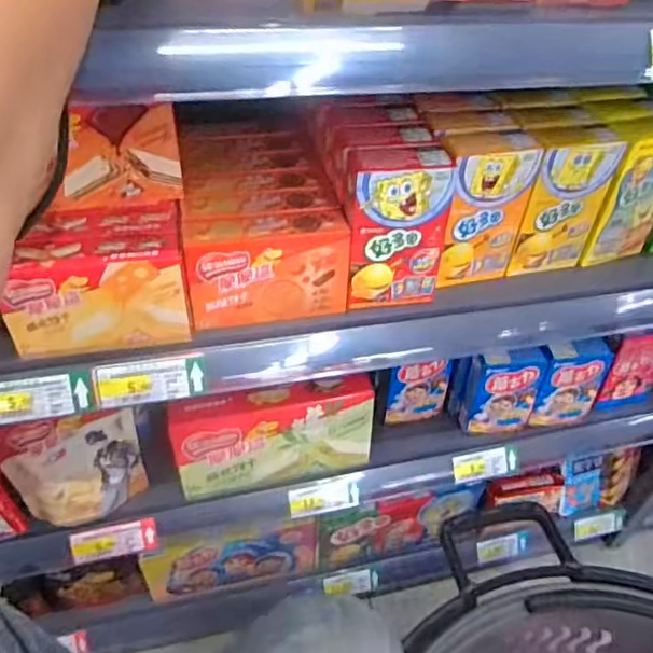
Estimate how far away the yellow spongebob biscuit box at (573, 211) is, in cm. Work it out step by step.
Edge pixels: (582, 128), (554, 270)
Physical size ≈ 15.0 cm
Size in the image = sqrt((582 - 554)^2 + (270 - 128)^2) = 145 px
Focal length ≈ 600 px
Depth = focal length * physical size / size in the image = 600 * 15.0 / 145 = 62.1 cm
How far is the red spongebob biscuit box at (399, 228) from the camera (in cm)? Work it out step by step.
Edge pixels: (399, 148), (399, 305)
Physical size ≈ 14.7 cm
Size in the image = 305 - 148 = 157 px
Depth = focal length * physical size / size in the image = 600 * 14.7 / 157 = 56.2 cm
